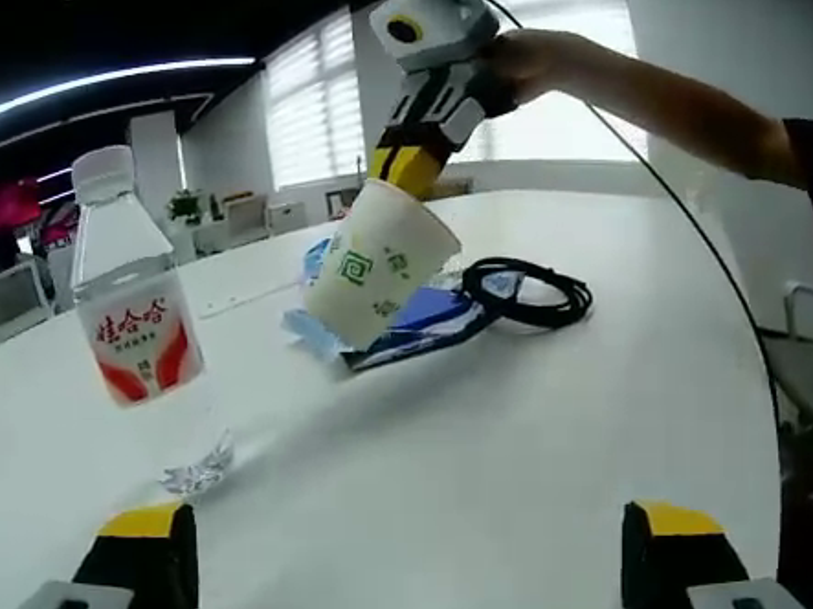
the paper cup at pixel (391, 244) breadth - 53 mm
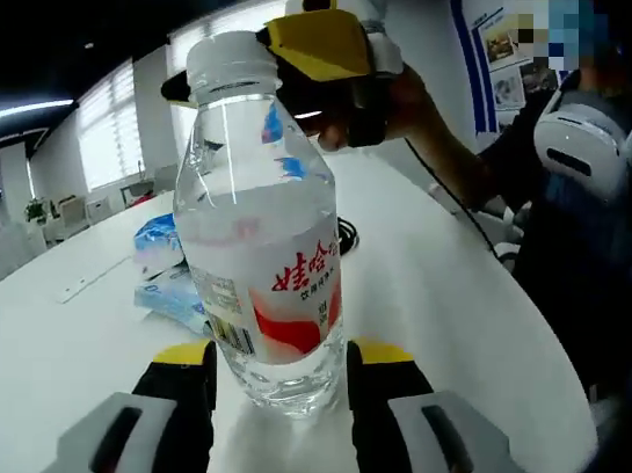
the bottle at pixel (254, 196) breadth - 52 mm
